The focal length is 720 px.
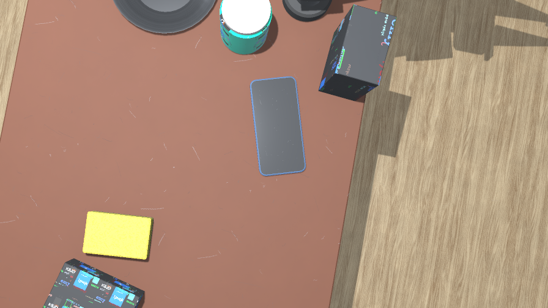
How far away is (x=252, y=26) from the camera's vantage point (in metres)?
0.974

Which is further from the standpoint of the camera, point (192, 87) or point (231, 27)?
point (192, 87)

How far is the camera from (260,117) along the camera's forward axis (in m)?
1.106

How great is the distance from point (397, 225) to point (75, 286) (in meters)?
1.147

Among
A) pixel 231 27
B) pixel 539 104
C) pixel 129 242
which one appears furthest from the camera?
pixel 539 104

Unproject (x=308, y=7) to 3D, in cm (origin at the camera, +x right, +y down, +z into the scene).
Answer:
(5.2, -22.2, 109.2)

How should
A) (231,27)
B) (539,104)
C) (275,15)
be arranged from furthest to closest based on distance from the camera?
(539,104) > (275,15) > (231,27)

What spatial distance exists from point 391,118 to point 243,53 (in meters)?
0.971

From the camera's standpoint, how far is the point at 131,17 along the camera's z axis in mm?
1091

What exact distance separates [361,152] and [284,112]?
911mm

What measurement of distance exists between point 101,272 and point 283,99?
377mm

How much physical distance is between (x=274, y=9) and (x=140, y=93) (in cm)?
24.4

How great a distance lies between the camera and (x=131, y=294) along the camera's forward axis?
102.7 centimetres

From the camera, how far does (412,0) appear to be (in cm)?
202.0

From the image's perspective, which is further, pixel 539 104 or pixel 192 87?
pixel 539 104

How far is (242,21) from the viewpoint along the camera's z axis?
0.973 metres

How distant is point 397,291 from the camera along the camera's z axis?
6.491ft

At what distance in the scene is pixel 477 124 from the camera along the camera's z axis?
6.612 ft

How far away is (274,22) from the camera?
1.123m

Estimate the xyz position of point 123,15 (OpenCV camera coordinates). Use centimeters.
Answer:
(-22.6, -20.9, 108.8)

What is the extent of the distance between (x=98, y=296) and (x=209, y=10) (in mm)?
452

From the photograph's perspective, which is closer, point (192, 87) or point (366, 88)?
point (366, 88)

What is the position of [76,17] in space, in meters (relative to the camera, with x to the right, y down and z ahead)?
(-0.301, -0.209, 1.103)
